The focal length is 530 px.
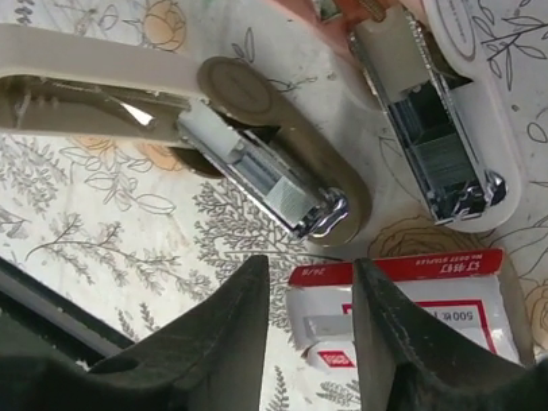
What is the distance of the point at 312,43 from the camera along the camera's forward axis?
0.493 ft

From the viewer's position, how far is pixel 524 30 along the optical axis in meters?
0.119

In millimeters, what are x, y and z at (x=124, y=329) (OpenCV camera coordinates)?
(-72, 60, 263)

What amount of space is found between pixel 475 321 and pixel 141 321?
0.166 metres

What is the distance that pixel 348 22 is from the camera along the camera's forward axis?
0.117m

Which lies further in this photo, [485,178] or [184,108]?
[184,108]

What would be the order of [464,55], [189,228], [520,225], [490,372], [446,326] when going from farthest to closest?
1. [189,228]
2. [520,225]
3. [464,55]
4. [446,326]
5. [490,372]

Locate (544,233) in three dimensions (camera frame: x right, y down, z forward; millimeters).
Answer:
(72, 8, 135)

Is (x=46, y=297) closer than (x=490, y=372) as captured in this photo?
No

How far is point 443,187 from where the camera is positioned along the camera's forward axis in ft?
0.418

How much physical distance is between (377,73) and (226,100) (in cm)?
4.4

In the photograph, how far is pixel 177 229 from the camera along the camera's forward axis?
8.36 inches

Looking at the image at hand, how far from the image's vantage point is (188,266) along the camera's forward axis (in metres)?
0.217

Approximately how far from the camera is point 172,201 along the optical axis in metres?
0.208

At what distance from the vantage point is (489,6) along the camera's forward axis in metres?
0.121

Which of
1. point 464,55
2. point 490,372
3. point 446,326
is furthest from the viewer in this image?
point 464,55

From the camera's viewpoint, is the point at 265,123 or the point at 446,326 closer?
the point at 446,326

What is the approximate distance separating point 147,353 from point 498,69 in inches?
4.05

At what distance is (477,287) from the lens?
13.1 centimetres

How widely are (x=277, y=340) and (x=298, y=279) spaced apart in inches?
1.89

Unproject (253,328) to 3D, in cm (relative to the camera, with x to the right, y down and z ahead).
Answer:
(-0.4, 2.5, 10.7)

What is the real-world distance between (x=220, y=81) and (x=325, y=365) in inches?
3.77
